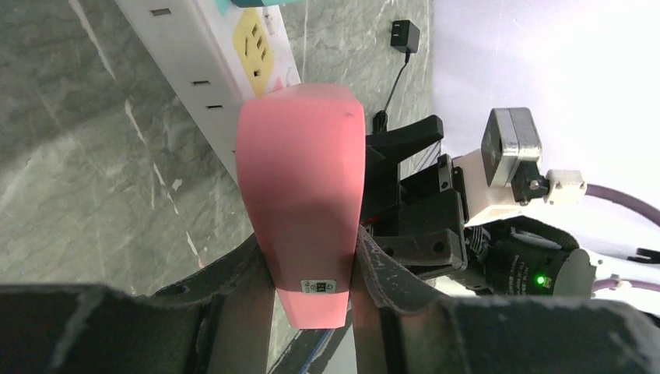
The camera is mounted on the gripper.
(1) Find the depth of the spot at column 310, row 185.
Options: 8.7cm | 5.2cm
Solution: 8.7cm
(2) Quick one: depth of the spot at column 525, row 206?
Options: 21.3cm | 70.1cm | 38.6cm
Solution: 21.3cm
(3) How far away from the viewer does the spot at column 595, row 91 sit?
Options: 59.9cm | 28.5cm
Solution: 59.9cm
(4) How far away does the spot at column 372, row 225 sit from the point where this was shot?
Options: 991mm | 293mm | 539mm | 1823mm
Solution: 293mm
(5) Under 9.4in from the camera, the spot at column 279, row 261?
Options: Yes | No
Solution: Yes
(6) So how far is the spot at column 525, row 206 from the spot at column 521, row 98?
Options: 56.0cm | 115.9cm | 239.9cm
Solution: 56.0cm
